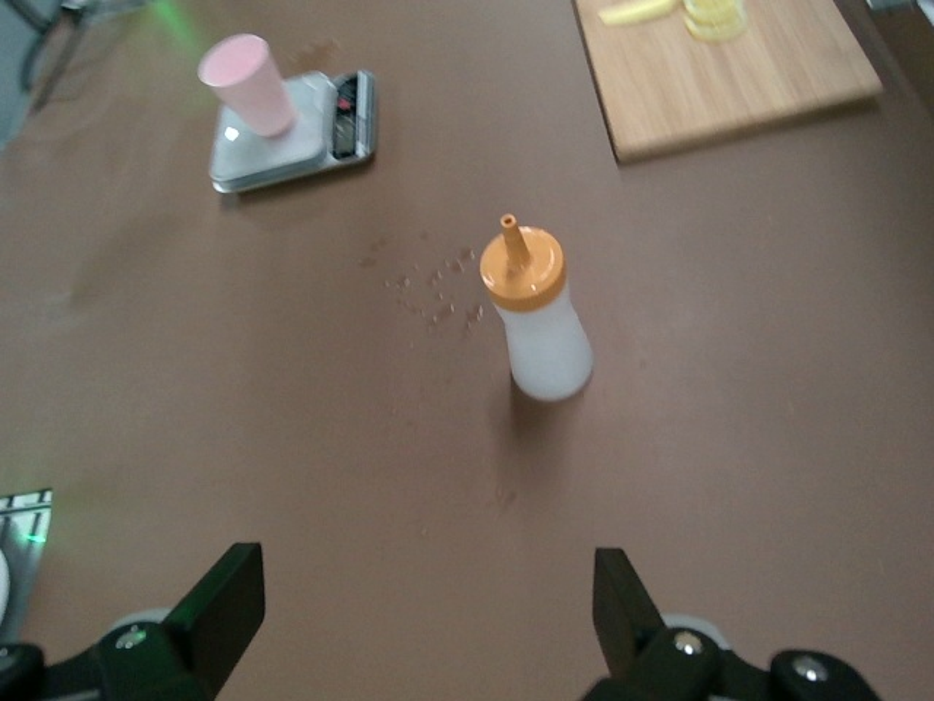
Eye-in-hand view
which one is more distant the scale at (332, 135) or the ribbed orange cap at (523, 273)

scale

